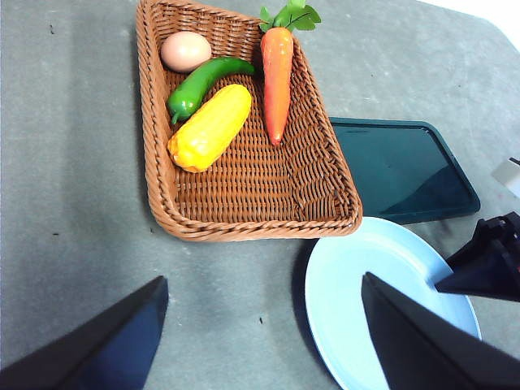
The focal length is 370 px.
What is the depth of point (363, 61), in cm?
63.5
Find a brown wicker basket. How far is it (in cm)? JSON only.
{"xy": [244, 231], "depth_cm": 28.9}
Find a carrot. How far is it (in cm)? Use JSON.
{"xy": [277, 74], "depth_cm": 42.7}
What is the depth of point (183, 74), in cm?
42.6
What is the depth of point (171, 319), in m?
0.297
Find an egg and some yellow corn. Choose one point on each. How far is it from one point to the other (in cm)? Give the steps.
Egg: pixel (186, 50), depth: about 40.5 cm
Yellow corn: pixel (209, 127), depth: about 33.9 cm
Offset across the image: about 10.2 cm
Depth offset = 40.5 - 33.9 = 6.6 cm
Distance = sqrt(offset across the image^2 + depth offset^2) = sqrt(10.2^2 + 6.6^2) = 12.1 cm
